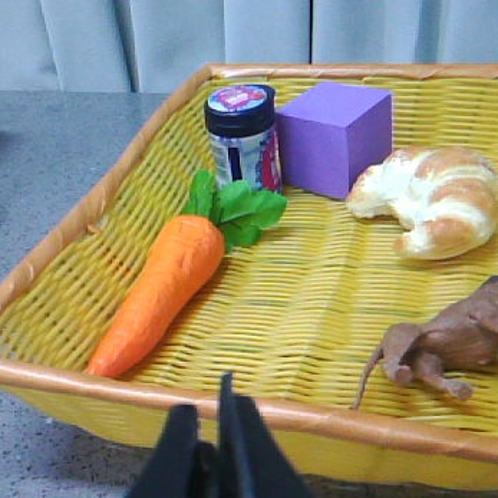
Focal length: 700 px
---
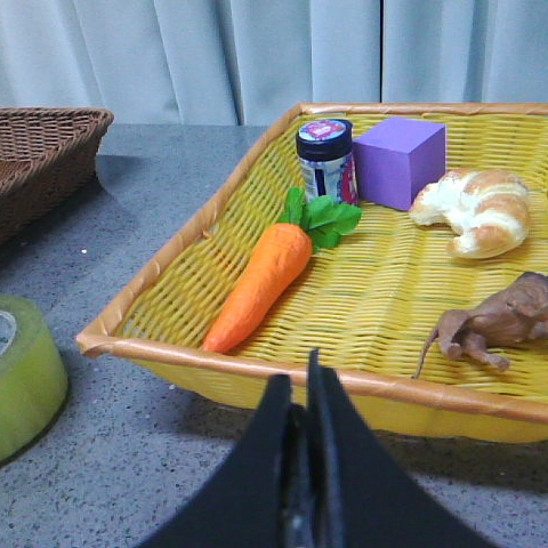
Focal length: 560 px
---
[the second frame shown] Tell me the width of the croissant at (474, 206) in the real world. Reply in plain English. That'd be about 97 mm.
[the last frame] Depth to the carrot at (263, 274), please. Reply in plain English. 391 mm, roughly.
